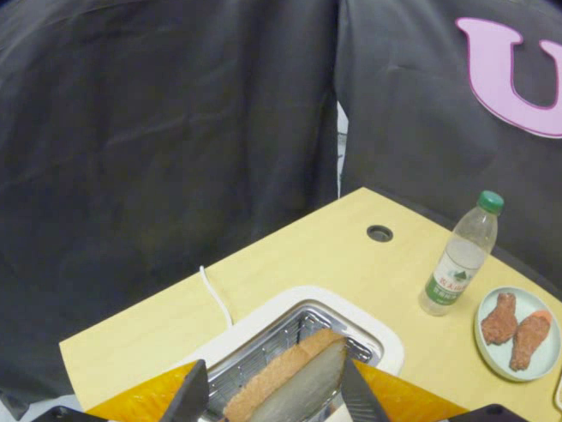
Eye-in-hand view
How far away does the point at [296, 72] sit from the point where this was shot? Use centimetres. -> 61.1cm
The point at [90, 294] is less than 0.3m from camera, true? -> no
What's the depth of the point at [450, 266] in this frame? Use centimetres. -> 31.9cm
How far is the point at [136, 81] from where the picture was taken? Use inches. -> 18.0in
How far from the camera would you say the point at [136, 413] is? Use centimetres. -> 6.5cm
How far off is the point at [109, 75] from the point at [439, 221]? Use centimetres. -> 83.7cm
